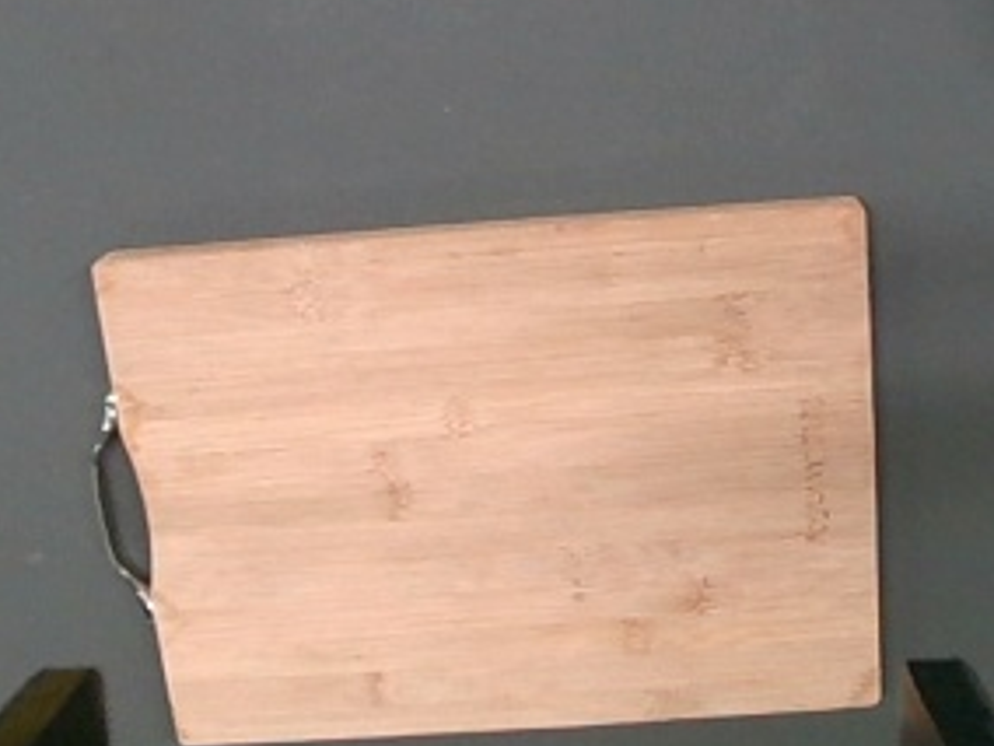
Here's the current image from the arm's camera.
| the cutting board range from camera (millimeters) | 602 |
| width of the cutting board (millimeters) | 325 |
